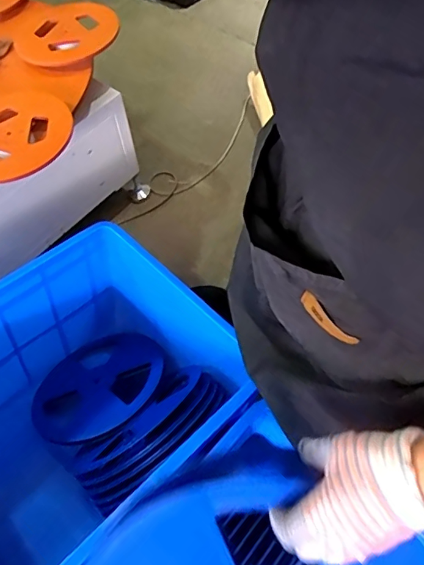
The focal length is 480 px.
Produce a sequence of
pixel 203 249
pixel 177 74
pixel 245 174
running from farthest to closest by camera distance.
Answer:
1. pixel 177 74
2. pixel 245 174
3. pixel 203 249

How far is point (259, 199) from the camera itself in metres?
0.448

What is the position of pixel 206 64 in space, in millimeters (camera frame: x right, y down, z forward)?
(-26, -927, 1952)

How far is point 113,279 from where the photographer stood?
1.135m

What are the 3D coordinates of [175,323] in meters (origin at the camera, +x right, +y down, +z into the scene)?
(-0.087, 0.089, 1.095)

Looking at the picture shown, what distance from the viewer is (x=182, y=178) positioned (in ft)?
5.179

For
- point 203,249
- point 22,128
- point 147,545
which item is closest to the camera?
point 147,545

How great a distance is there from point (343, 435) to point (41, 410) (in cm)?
88.4

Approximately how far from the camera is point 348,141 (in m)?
0.234

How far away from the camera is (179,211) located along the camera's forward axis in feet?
4.980

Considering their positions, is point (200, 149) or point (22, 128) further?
point (200, 149)

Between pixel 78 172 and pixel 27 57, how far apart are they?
12.62 inches

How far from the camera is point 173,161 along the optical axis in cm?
160.4

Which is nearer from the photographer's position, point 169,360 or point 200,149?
point 169,360

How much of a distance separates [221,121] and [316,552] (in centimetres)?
159.5

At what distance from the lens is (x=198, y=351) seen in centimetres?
108.5

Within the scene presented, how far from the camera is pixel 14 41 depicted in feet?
3.922

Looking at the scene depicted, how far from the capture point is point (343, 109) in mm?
227

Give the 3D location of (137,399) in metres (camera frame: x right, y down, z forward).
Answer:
(-0.163, 0.247, 1.039)

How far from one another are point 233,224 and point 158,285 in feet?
1.561

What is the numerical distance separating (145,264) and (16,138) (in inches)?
15.34

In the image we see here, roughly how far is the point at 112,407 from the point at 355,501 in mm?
749

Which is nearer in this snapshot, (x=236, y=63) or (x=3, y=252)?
(x=3, y=252)
